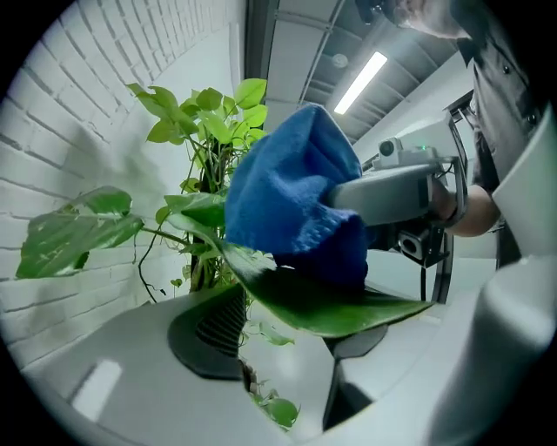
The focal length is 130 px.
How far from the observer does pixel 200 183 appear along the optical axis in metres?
0.43

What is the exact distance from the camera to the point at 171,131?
326mm

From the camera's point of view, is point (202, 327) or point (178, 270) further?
point (178, 270)

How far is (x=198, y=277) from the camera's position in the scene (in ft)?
1.10

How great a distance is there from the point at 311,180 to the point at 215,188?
1.288 ft

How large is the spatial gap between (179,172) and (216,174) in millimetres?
432

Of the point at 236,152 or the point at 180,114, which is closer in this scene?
the point at 180,114

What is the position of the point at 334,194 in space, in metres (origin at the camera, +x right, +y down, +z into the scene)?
(0.041, -0.019, 0.089)

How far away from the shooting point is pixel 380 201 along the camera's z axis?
76 mm

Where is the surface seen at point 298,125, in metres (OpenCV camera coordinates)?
(0.014, -0.065, 0.077)

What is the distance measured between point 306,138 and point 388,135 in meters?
3.05

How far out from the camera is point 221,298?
2.01 inches

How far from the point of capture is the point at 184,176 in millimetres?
694

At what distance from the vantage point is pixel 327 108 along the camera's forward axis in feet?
5.99

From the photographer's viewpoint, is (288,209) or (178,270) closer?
(288,209)

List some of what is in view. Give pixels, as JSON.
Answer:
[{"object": "thin black cable", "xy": [424, 281]}]

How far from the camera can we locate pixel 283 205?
0.07 meters

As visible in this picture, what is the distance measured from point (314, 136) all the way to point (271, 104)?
95.02 inches
